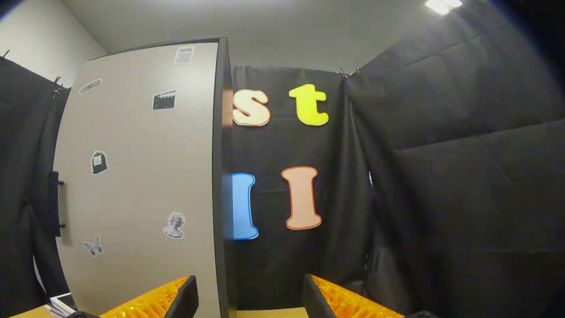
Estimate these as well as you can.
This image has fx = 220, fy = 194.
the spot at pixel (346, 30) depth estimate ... 145.3 centimeters
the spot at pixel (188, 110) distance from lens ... 35.9 centimeters
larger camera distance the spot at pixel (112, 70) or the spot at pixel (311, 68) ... the spot at pixel (311, 68)
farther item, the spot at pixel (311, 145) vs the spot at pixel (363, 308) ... the spot at pixel (311, 145)
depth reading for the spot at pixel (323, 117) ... 112.1 centimeters
